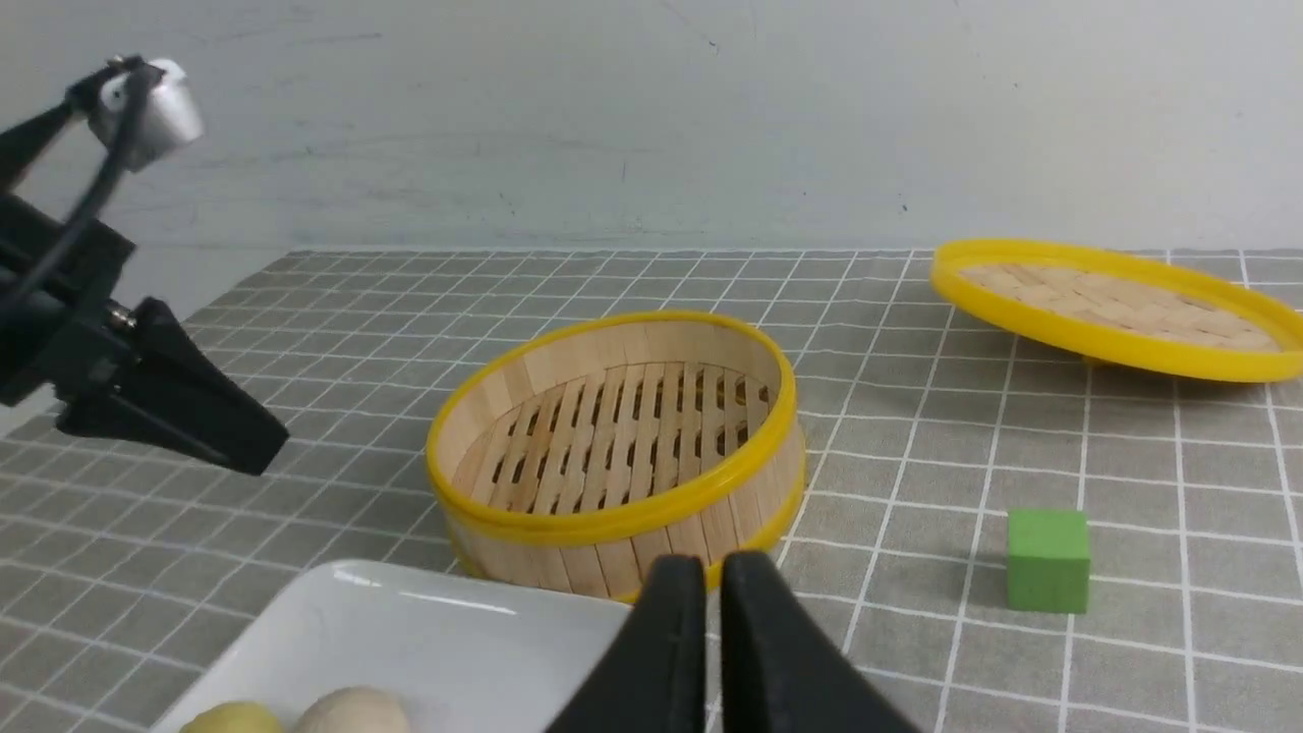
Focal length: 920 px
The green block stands 4 cm high.
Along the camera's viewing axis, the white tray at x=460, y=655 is 48 cm out.
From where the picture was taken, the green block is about 42 cm away.
